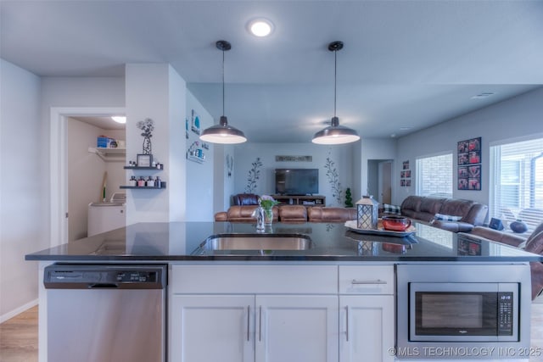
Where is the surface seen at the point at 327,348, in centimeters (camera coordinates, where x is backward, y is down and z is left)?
(-113, 82, -27)

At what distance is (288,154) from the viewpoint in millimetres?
7539

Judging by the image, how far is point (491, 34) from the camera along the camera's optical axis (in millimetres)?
1745

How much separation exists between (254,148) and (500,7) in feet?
20.9

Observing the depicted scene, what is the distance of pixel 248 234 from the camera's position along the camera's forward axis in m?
1.65

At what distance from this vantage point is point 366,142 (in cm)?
675

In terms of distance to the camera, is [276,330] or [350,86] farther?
[350,86]

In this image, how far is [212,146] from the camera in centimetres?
461

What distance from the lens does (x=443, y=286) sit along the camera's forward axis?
1103mm

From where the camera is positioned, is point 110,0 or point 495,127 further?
point 495,127

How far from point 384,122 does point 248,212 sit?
3.55 metres

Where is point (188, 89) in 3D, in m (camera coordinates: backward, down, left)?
(-3.19, -1.26, 1.14)

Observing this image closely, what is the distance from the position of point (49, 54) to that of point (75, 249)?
1.99m

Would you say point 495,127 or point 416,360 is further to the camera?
point 495,127

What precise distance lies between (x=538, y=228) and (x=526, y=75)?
157 centimetres

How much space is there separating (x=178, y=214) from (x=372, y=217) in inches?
75.6

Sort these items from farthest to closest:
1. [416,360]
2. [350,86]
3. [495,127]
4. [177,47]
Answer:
[495,127] → [350,86] → [177,47] → [416,360]

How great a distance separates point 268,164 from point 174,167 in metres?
5.23

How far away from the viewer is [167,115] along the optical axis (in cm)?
225

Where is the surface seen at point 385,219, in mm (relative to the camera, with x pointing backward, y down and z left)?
(-1578, 265, -776)

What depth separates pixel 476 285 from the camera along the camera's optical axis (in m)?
1.10

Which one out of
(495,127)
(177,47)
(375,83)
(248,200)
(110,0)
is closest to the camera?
(110,0)

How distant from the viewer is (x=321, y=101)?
3.70 m
